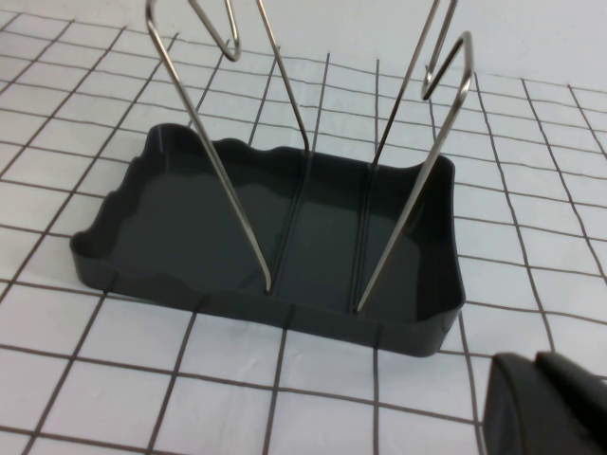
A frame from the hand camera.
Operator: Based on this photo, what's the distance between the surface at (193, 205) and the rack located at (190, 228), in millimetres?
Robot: 24 mm
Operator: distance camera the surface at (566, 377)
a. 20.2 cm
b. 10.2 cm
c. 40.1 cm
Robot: b
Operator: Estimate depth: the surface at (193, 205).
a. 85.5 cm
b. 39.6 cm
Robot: b
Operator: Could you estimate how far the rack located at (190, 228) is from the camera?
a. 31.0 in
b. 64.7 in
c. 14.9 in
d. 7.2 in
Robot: c
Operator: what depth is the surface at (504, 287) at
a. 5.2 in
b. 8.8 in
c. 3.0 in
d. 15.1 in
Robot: d
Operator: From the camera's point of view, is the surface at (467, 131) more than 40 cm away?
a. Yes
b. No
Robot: a
